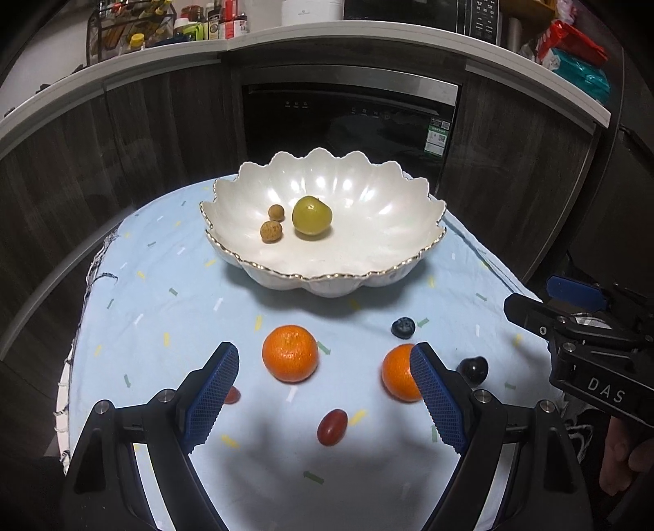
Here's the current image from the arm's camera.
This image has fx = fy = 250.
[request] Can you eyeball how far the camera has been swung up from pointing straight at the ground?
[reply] 46 deg
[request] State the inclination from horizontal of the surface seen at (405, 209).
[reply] 51 deg
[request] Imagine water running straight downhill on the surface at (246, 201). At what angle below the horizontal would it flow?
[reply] 51 deg
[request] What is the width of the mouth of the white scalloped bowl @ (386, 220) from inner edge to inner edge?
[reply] 271 millimetres
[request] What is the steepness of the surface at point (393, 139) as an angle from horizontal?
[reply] 90 deg
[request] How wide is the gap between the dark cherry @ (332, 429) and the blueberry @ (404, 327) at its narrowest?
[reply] 86 millimetres
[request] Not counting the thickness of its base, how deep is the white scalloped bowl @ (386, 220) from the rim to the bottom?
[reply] 61 millimetres
